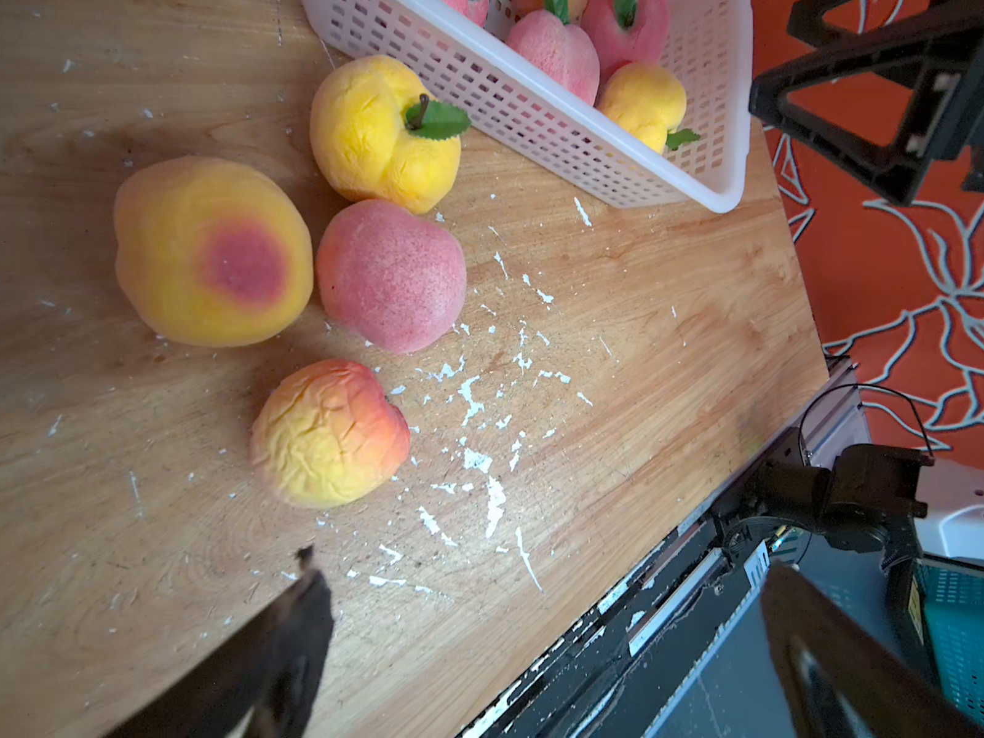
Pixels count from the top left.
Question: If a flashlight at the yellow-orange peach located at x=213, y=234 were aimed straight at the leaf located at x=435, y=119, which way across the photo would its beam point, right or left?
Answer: right

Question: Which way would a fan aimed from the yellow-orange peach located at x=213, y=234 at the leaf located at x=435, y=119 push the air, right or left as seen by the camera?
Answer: right

